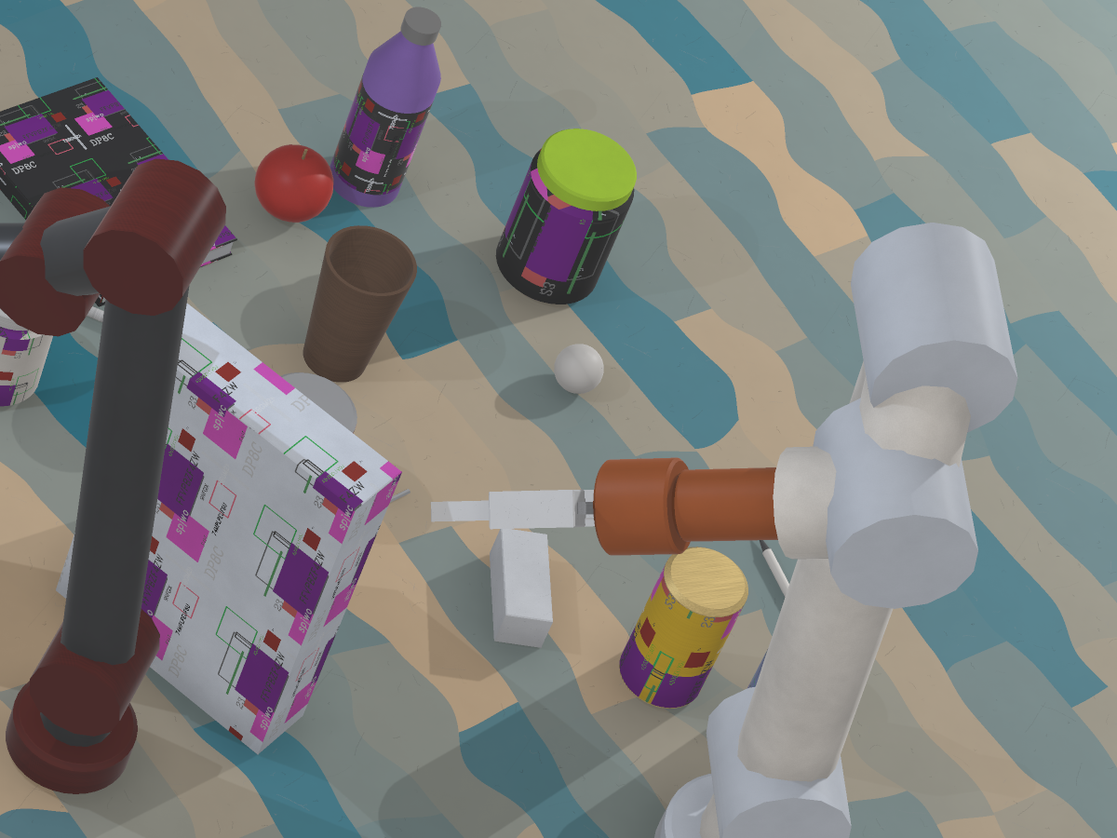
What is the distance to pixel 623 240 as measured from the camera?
3.713 meters

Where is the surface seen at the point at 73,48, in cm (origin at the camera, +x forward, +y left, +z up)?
(367.4, 39.9, 30.4)

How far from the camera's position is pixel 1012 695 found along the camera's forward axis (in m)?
3.504

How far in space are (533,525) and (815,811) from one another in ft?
1.317

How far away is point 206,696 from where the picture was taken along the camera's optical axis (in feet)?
10.667

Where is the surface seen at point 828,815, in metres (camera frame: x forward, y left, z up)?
(3.185, -0.193, -0.282)

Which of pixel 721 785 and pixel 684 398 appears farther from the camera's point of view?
pixel 684 398

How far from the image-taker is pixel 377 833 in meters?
3.234

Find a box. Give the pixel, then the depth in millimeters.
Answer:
(253,536), 3127 millimeters

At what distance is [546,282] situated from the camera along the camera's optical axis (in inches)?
142.27

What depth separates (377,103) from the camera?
357.2 centimetres

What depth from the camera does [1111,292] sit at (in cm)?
384.6

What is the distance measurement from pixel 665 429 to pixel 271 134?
16.25 inches

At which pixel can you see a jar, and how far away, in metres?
[567, 216], 3.559 metres

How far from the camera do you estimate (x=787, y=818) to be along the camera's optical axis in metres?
3.184

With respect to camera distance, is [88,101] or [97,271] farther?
[88,101]

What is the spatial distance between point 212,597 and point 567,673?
1.076 feet

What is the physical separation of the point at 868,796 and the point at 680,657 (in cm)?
18.7
